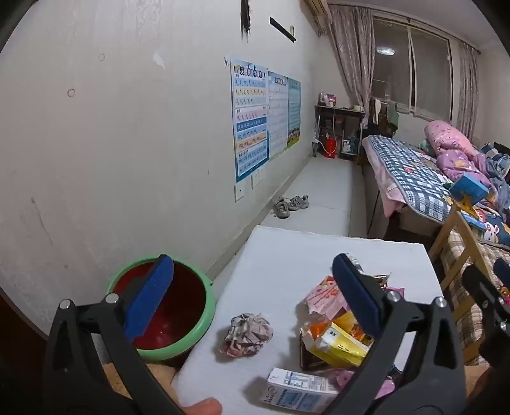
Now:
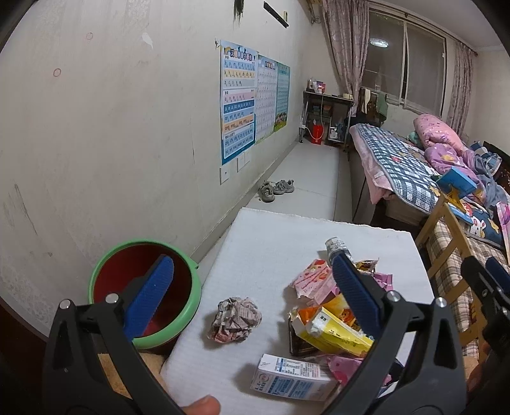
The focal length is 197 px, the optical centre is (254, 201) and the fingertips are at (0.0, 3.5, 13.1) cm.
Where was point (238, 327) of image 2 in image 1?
[250, 341]
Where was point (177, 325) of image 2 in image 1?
[190, 339]
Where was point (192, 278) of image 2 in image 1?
[206, 295]
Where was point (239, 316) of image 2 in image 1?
[251, 331]
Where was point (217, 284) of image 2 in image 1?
[231, 301]
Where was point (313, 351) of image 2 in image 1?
[322, 366]
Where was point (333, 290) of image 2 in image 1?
[344, 306]
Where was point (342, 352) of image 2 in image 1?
[350, 366]
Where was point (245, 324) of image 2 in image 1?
[256, 339]
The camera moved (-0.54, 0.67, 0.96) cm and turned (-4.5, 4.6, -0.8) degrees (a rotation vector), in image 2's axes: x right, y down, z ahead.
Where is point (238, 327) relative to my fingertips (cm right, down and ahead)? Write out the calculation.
Match in image 1: (250, 341)
Lens distortion: too large to triangulate
Depth by eye ≈ 23.9 cm
Right of the camera ≈ -2.2 cm
Down from the camera ≈ 18.0 cm
From the fingertips = (right, down, depth) − fingertips = (-2.2, 18.0, 23.9) − (0.0, 3.5, 13.1) = (-2.2, 14.5, 10.8) cm
Between the fingers? no
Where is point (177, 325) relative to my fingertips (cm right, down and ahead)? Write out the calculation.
Match in image 1: (190, 339)
Lens distortion: too large to triangulate
Depth by eye ≈ 24.2 cm
Right of the camera ≈ -11.8 cm
Down from the camera ≈ 19.3 cm
From the fingertips = (right, down, depth) − fingertips = (-11.8, 19.3, 24.2) − (0.0, 3.5, 13.1) = (-11.8, 15.8, 11.1) cm
Between the fingers? no
